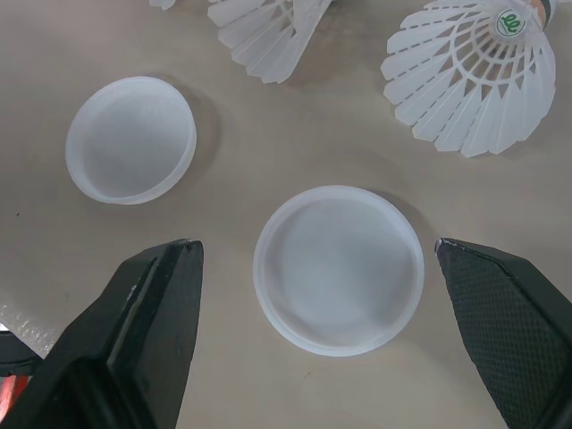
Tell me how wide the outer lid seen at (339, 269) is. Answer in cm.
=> I'd put it at 6.6 cm.
